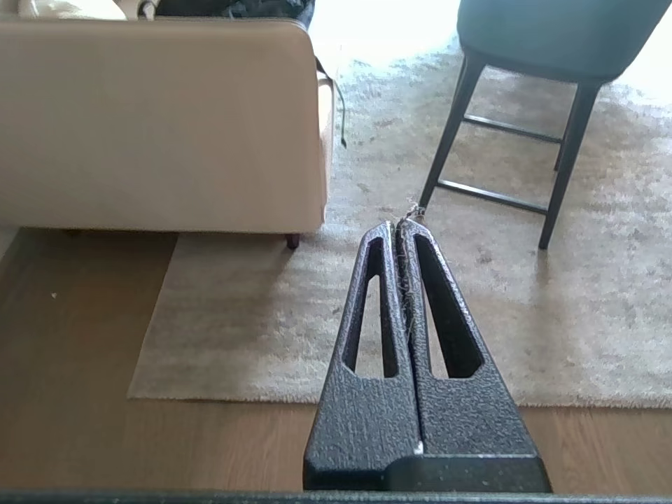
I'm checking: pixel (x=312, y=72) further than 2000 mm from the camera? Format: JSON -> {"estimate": false}
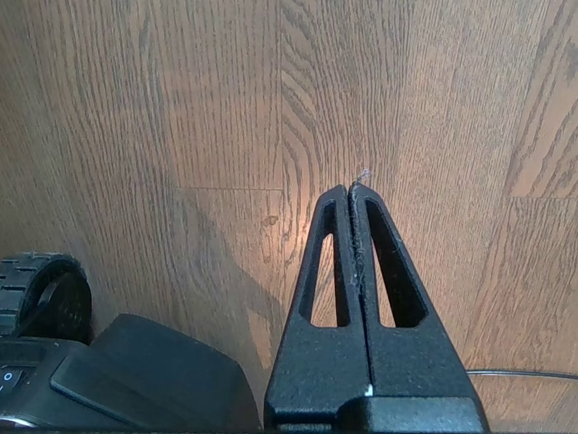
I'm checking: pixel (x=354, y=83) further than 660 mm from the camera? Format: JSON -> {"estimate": false}
